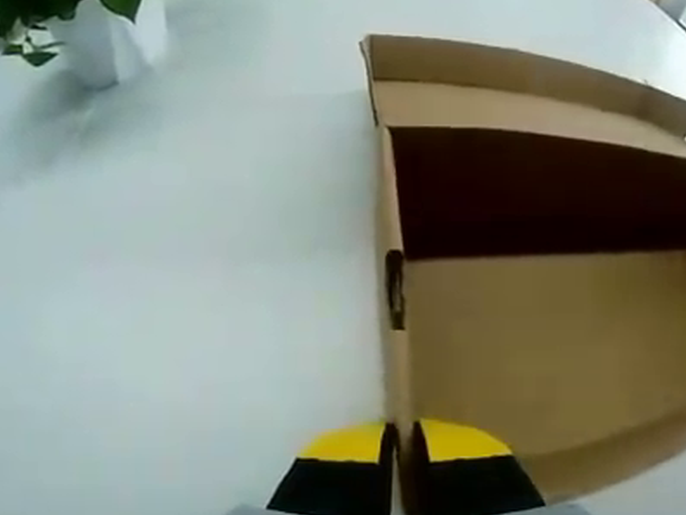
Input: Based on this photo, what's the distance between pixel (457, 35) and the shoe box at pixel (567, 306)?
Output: 329 millimeters
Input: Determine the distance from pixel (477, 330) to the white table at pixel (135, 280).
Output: 224 millimeters
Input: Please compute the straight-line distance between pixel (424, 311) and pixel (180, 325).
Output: 148 millimeters
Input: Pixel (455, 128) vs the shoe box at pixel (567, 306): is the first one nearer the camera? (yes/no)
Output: yes
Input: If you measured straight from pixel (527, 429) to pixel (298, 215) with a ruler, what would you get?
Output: 191 millimeters
